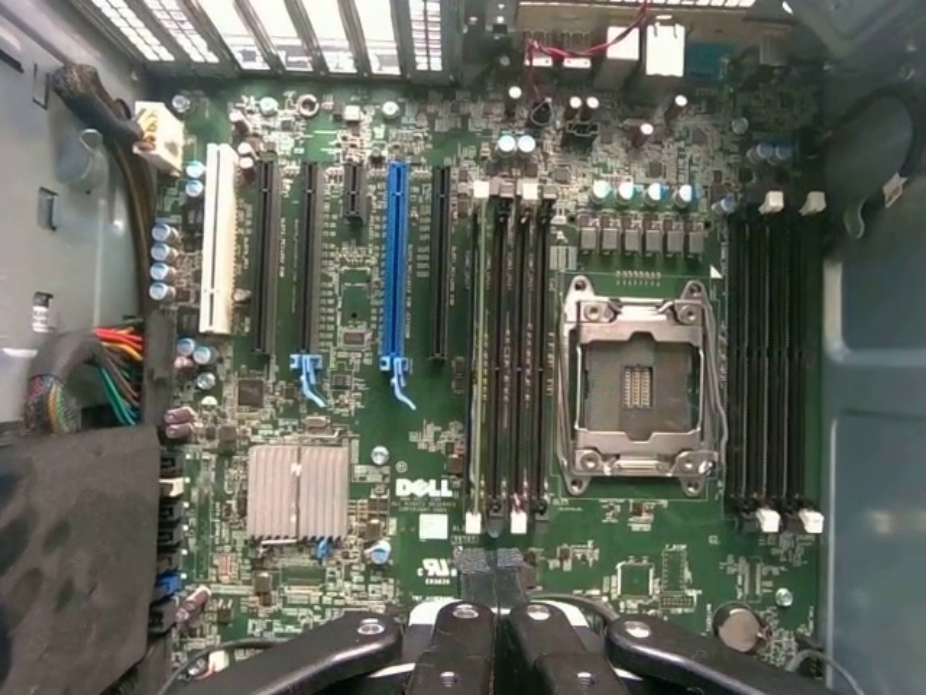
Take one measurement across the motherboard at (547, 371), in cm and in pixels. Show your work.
Actual size: about 30.5 cm
Opposite edges: (177, 371), (815, 371)
Size in the image = 815 - 177 = 638 px
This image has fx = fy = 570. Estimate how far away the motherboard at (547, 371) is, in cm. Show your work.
Distance from the camera = focal length * actual size / size in the image = 570 * 30.5 / 638 = 27.2 cm
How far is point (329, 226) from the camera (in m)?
0.272
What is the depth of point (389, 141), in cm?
27.4
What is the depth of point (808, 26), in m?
0.232
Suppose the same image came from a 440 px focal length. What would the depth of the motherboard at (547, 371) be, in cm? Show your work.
Distance from the camera = focal length * actual size / size in the image = 440 * 30.5 / 638 = 21.0 cm
